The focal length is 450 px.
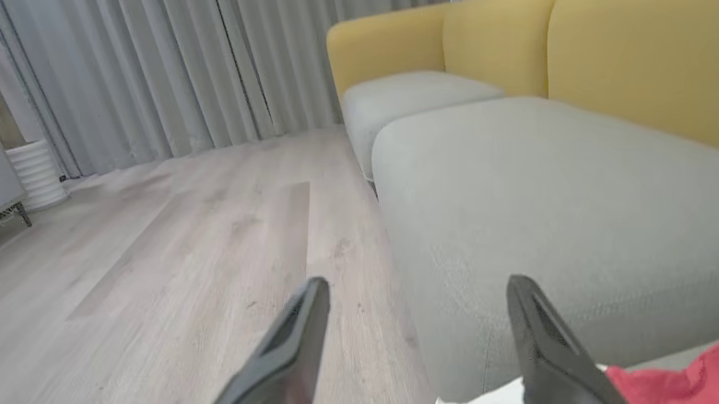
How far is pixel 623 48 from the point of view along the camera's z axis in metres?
1.02

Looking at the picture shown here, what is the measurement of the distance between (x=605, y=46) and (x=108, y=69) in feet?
10.63

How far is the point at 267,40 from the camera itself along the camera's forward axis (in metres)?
3.36

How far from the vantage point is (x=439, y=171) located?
83.5 centimetres

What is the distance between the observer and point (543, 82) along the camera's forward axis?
146.6cm

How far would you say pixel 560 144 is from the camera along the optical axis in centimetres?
80.8

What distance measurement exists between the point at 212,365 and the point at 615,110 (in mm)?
1140

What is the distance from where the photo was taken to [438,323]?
1.749 ft

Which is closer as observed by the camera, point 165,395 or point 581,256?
point 581,256

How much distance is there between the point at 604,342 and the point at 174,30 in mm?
3475

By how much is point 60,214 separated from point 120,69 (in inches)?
47.65

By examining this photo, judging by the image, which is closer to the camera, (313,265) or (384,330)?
(384,330)

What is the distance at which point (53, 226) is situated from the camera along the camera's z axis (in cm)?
240.0

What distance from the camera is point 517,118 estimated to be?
42.12 inches

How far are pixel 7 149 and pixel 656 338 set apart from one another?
10.482 feet

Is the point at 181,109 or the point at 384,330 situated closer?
the point at 384,330

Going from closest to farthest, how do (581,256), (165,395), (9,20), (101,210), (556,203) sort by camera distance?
(581,256) → (556,203) → (165,395) → (101,210) → (9,20)

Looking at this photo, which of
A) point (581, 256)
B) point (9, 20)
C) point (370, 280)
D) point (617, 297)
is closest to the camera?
point (617, 297)

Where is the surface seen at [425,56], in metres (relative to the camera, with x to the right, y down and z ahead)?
(0.372, -0.806, 2.577)

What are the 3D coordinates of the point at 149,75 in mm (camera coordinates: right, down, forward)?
(-1422, -854, 3361)

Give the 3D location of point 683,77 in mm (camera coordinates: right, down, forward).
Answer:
(634, -249, 834)

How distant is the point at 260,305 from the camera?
1.23 metres

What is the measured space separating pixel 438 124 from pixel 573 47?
0.47 metres
